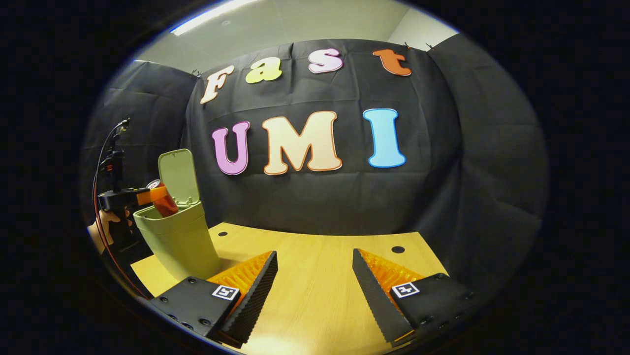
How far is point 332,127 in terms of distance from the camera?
68.2 cm

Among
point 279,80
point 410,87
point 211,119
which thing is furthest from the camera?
point 211,119

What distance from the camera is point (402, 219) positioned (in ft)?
2.17

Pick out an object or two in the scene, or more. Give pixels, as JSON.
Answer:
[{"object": "desktop garbage bin", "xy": [180, 238]}]

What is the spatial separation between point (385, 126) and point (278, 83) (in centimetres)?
63.4

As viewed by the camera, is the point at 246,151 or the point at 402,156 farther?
the point at 246,151

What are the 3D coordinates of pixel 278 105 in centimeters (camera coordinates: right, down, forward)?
(-19.5, -44.9, 71.3)

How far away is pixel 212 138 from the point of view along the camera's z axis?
805 mm

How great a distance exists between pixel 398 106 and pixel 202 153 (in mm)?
1210

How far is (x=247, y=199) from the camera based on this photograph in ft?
2.64

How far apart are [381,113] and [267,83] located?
25.71 inches

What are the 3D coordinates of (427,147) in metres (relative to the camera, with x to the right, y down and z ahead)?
(0.528, -0.182, 0.587)

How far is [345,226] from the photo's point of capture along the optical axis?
0.72 metres

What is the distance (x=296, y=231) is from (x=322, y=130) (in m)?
0.59

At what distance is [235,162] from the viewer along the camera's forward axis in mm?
786

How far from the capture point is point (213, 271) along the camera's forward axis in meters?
0.37

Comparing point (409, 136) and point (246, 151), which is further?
point (246, 151)

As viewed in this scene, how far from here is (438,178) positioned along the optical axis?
59.4 centimetres
